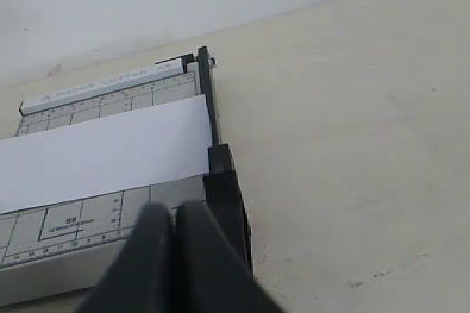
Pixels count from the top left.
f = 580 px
- Does the paper at [138, 148] lie left or right of the jaws?
- left
- Distance the end effector must still advance to draw even with the paper at [138, 148]?
- 31.3 cm
